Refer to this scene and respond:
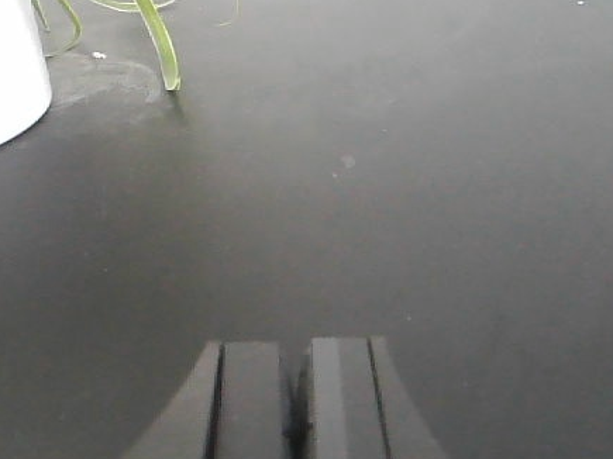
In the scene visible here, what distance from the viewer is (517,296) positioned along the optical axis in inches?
12.15

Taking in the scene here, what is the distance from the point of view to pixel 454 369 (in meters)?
0.281

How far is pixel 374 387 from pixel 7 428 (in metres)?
0.232

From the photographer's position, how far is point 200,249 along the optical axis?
36.3cm

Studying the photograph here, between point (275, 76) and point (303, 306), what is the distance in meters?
0.248

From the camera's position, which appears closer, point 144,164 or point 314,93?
point 144,164

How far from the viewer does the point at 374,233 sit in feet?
1.167

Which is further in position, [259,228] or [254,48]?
[254,48]

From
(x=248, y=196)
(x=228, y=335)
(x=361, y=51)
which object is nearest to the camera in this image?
(x=228, y=335)

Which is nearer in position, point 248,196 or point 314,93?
point 248,196

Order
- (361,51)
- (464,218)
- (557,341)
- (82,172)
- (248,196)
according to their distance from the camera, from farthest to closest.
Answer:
(361,51) → (82,172) → (248,196) → (464,218) → (557,341)

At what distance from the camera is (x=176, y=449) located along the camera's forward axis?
89 mm

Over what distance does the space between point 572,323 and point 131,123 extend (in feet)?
1.057

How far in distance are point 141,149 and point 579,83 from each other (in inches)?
11.23

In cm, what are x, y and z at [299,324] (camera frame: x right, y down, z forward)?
(-0.3, 4.3, 31.2)

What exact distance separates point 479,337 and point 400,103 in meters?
0.208

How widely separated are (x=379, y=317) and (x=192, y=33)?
389mm

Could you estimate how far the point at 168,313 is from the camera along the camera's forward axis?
0.328 meters

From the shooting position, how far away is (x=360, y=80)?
1.611 ft

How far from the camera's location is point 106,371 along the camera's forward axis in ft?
0.998

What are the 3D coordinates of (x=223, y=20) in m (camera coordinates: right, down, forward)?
(-0.075, -0.189, 0.622)

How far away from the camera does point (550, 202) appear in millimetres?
357

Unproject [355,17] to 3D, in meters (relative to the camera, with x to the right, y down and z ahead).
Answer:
(0.042, -0.179, 0.585)
